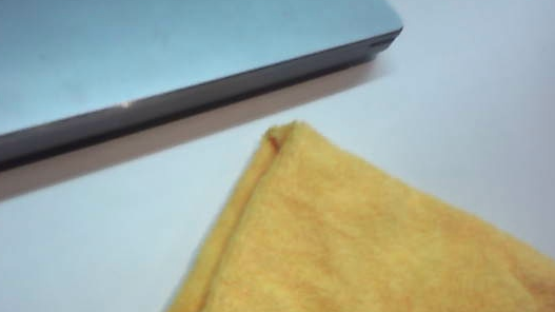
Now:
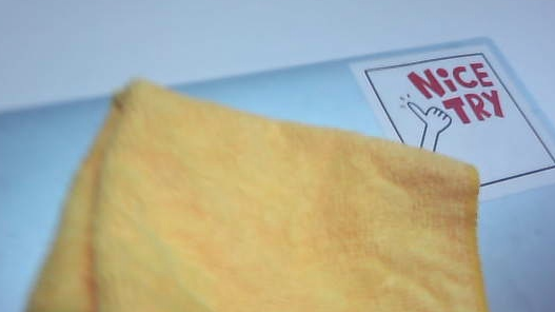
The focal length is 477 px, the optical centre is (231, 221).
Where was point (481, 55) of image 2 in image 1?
out of view
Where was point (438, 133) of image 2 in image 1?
out of view
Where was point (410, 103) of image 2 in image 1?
out of view
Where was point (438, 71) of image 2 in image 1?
out of view
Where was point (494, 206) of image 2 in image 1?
out of view
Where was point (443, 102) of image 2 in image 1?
out of view
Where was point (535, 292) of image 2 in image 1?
out of view
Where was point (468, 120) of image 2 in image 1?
out of view
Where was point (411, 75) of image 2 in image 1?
out of view
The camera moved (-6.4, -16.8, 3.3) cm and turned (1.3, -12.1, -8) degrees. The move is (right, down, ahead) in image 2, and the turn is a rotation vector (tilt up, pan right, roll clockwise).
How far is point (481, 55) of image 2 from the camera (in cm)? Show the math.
Match in image 1: out of view, so can't triangulate
Estimated depth ≈ 26.5 cm
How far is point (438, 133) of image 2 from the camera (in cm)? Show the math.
Match in image 1: out of view, so can't triangulate
Estimated depth ≈ 23.5 cm
